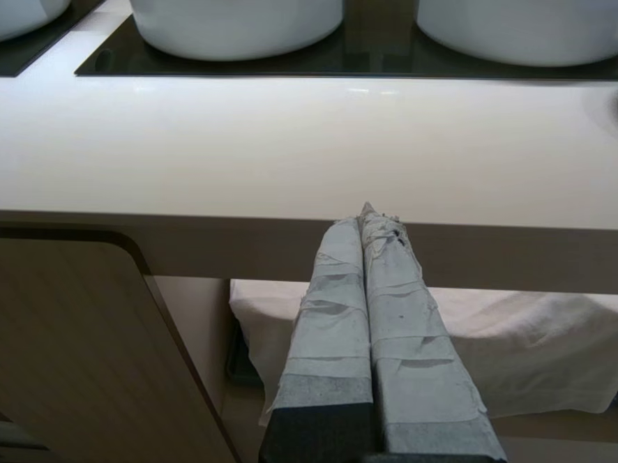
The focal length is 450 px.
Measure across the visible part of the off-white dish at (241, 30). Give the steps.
Real size ≈ 27.5 cm
Edges: (139, 30), (333, 30)
Size in the image = 333 − 139 = 194 px
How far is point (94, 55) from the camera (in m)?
0.637
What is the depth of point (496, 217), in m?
0.384
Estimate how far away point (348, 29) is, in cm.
67.1
